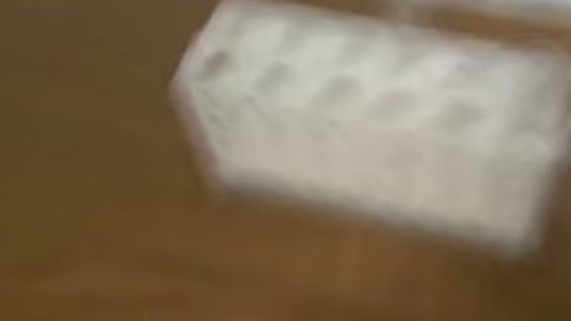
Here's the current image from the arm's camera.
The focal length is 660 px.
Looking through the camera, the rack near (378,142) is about 12 in away.
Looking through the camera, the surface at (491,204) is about 12 in away.
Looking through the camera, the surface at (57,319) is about 14 in away.
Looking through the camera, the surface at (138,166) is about 16 in away.
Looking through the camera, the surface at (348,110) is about 12 in away.
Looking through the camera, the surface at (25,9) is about 21 in away.
